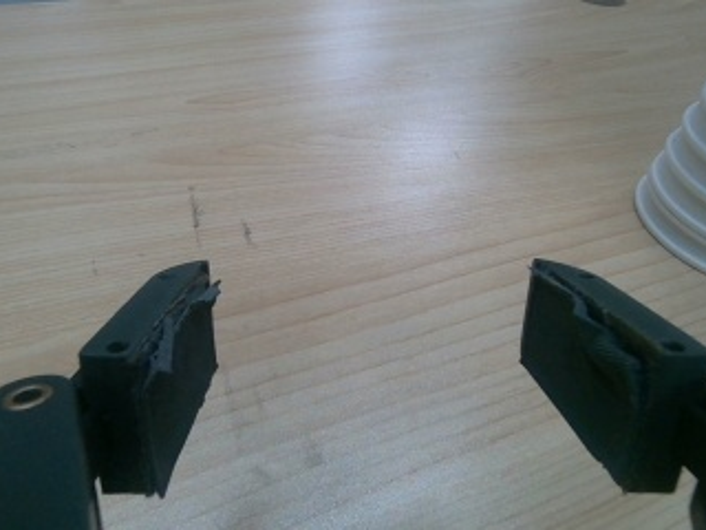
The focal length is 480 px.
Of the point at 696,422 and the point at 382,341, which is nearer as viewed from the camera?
the point at 696,422

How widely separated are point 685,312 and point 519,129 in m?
0.135

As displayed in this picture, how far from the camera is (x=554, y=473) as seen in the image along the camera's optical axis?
0.150m

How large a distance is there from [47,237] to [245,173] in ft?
0.306

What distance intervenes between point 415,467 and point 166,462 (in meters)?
0.093

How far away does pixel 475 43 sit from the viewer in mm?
366

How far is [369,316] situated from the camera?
0.183m

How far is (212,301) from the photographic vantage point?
92mm

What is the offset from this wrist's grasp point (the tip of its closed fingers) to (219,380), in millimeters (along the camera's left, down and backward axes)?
(47, 32, -45)

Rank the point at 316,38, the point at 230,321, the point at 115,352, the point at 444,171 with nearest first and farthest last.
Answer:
the point at 115,352 < the point at 230,321 < the point at 444,171 < the point at 316,38

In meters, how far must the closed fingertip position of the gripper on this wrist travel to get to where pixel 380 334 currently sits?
0.067

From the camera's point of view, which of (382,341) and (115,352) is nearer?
(115,352)

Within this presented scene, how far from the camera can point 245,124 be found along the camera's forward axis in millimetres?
265

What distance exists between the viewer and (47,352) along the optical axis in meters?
0.159

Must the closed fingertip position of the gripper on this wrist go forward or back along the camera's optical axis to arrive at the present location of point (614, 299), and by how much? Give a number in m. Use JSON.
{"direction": "back", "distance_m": 0.028}

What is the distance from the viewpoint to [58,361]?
157mm

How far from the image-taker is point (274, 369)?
16.3 centimetres

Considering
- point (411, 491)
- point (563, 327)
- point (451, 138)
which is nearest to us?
point (563, 327)

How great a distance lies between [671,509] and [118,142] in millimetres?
272

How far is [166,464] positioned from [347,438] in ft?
0.280

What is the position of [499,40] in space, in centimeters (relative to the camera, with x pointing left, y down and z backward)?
(-11.1, -17.1, -37.1)

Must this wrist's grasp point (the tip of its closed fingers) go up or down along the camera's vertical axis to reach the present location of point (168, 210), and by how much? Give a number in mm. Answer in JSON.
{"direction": "up", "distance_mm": 32}

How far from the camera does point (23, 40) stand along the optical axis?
0.314 meters

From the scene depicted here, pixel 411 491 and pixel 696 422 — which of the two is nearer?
pixel 696 422

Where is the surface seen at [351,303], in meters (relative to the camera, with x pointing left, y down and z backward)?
(0.001, 0.015, -0.187)

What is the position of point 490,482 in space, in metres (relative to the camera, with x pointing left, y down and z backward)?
(-0.041, 0.065, -0.145)

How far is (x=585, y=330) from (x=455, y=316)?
103 millimetres
